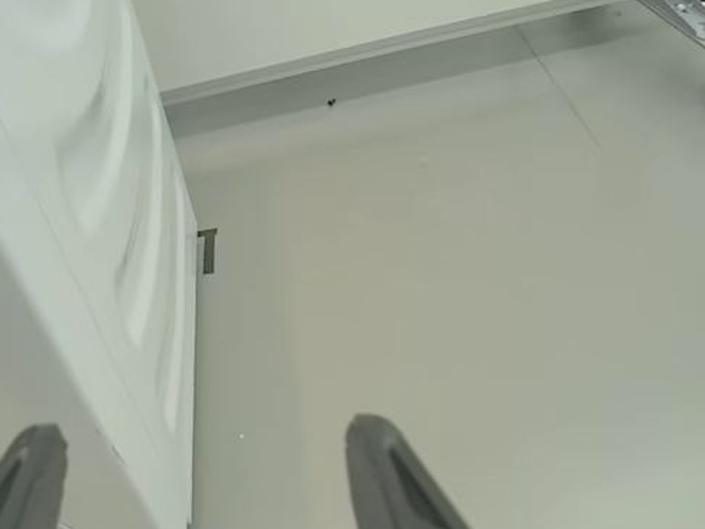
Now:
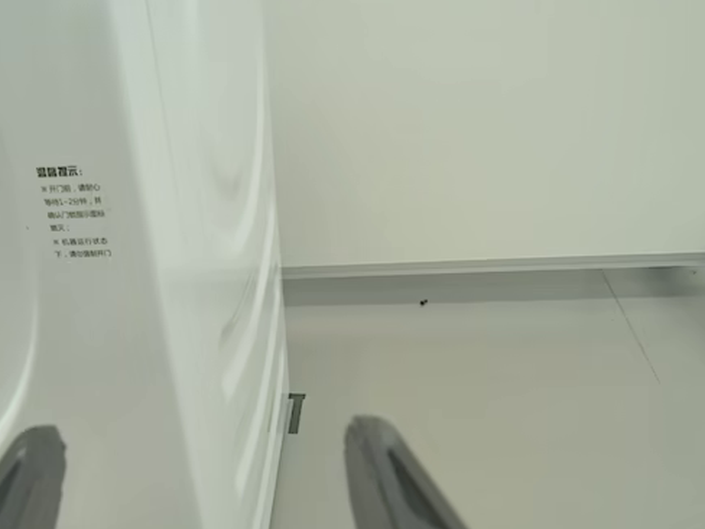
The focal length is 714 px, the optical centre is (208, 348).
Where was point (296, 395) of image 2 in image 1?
[207, 231]
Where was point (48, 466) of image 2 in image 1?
on the gripper
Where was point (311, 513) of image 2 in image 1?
[241, 352]
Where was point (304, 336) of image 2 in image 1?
[205, 166]
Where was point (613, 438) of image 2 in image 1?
[552, 207]
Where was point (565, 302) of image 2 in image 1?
[485, 74]
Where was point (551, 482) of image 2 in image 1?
[492, 265]
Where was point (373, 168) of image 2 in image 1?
out of view
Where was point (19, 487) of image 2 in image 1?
on the gripper
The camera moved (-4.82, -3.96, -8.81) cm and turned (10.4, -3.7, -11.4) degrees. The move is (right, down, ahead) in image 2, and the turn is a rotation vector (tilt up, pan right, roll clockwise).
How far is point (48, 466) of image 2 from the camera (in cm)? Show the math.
In image 1: it moves with the camera, so can't triangulate
Estimated depth ≈ 10.1 cm
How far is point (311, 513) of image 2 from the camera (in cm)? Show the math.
In image 1: (241, 352)
Lens distortion: small
Corrected for the turn = (241, 352) rotated by (-10.4, 3.7, 11.4) degrees = (274, 494)
Disparity in x = 274 − 311 = -37 px
Pixels from centre = 274 − 208 = 66 px
Depth = (focal length × move right − pixels from centre × move ahead) ÷ disparity = (714 × (-4.82) − 66 × (-8.81)) ÷ (-37) = (-3441.48 − (-581.46)) ÷ (-37) = -2860.02 ÷ (-37) = 77.3 cm
